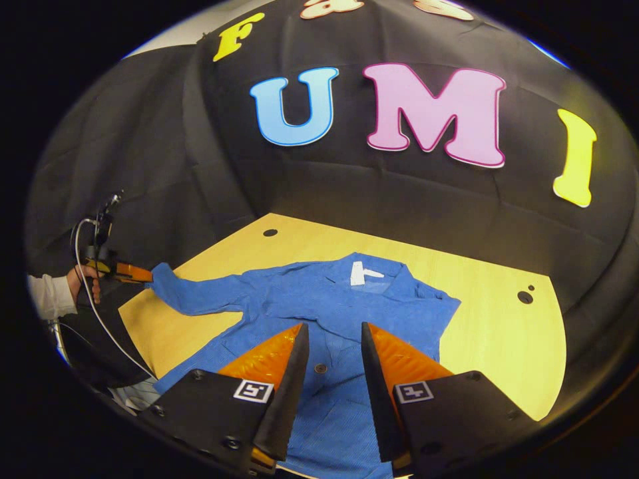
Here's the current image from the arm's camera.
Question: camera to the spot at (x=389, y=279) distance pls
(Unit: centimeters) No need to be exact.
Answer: Its depth is about 50 centimeters.

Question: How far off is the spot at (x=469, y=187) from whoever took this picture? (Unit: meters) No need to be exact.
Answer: Estimated at 0.44 meters.

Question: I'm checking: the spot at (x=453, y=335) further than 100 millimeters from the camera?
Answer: Yes.

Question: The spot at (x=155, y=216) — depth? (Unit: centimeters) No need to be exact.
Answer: 77 centimeters or so.

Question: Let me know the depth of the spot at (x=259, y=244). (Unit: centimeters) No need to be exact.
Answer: Maybe 72 centimeters.

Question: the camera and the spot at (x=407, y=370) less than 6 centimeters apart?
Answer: No.

